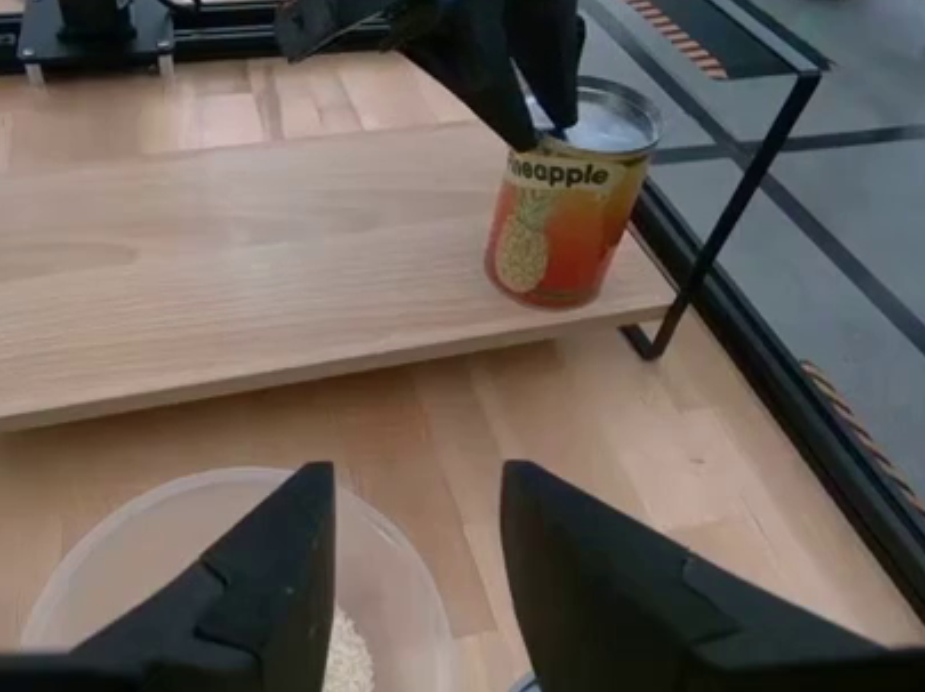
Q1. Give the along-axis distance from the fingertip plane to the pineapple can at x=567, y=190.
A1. 10.4 in

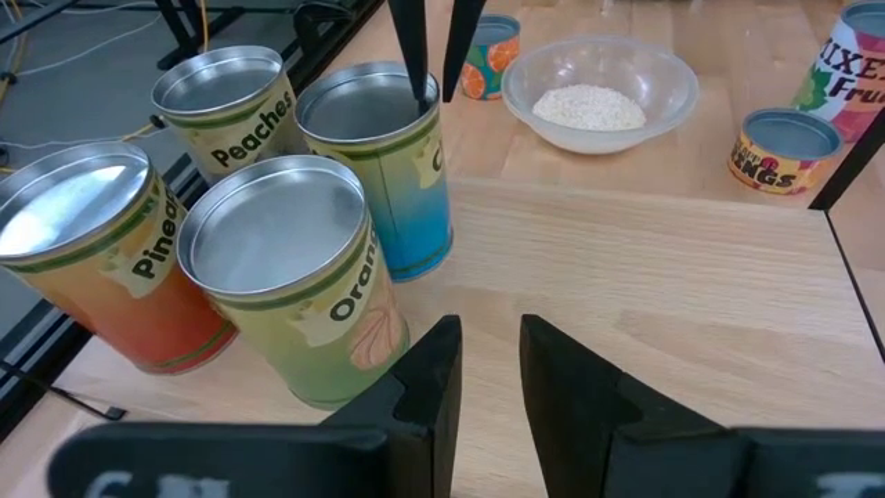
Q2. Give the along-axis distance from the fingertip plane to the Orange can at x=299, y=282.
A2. 1.2 in

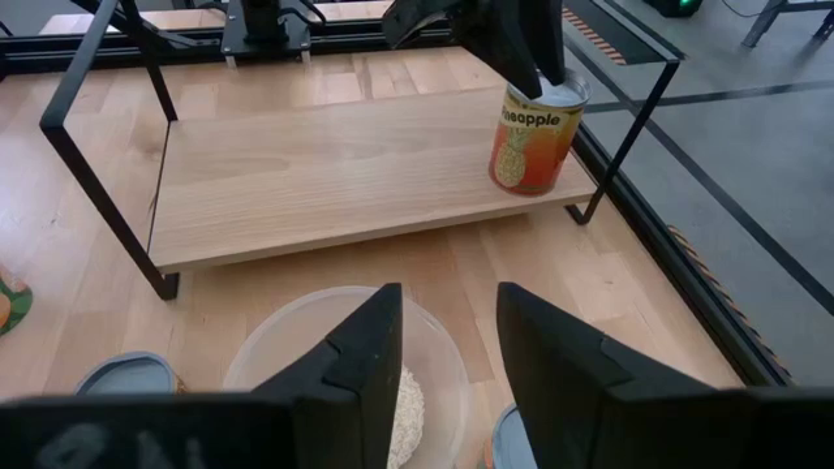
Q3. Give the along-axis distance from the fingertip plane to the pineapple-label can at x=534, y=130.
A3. 10.4 in

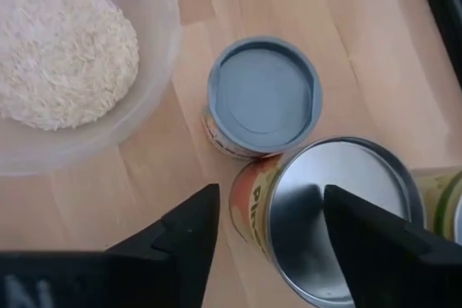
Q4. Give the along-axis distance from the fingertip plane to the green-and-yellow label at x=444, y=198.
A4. 0.6 in

